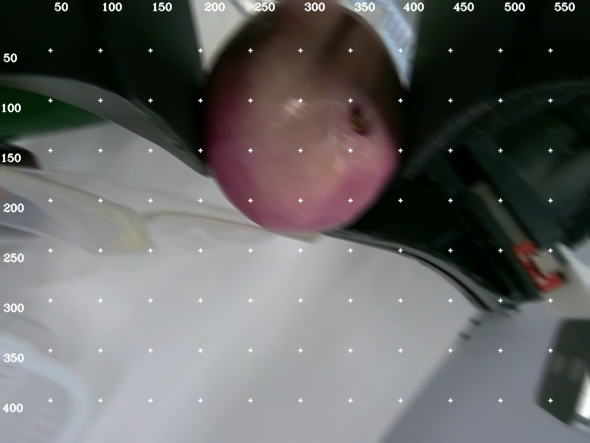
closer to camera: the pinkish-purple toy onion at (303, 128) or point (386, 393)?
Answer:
the pinkish-purple toy onion at (303, 128)
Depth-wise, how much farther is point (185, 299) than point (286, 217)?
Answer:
25.6 cm
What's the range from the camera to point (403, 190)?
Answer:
18.0 cm
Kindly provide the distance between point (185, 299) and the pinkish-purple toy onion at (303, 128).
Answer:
31.4 cm
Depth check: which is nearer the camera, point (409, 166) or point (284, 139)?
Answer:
point (284, 139)
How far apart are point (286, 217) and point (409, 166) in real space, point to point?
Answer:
4.8 cm
